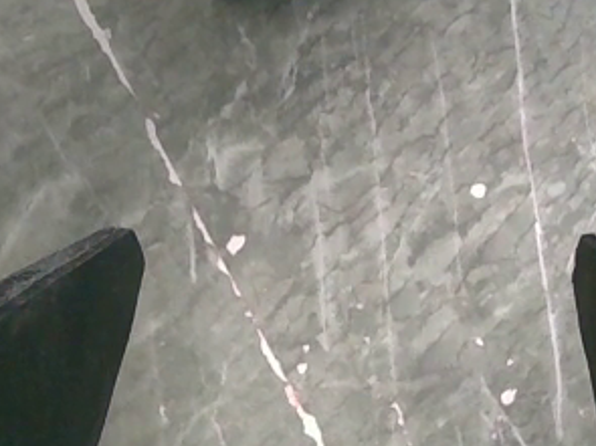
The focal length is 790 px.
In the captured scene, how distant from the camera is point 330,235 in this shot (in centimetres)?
34.7

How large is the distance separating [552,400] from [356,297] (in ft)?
0.347

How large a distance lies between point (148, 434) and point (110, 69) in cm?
15.0

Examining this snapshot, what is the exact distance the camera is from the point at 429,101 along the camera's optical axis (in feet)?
1.163

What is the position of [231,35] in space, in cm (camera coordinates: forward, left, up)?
(34.1, 2.8, 8.1)

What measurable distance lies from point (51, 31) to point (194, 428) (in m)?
0.173

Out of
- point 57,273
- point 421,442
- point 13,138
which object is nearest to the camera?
point 57,273

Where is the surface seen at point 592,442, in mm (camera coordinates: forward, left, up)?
(366, -138, -103)

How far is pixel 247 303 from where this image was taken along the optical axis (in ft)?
1.119

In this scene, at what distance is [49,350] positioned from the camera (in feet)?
0.384

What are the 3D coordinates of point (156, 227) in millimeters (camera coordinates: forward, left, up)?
(335, 57, -1)

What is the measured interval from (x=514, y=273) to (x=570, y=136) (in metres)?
0.072

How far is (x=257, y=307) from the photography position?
1.121ft

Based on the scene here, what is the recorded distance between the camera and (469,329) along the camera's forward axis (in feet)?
1.170

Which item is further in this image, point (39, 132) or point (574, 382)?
point (574, 382)

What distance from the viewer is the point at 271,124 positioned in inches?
13.51

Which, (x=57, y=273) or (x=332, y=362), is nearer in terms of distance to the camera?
(x=57, y=273)

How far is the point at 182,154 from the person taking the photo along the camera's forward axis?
1.106 ft

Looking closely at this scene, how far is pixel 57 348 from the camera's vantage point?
0.394 feet

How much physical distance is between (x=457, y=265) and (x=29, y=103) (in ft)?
0.637

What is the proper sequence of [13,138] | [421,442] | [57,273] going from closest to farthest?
[57,273]
[13,138]
[421,442]

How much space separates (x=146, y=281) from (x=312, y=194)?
7.7cm

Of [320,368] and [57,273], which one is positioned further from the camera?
[320,368]
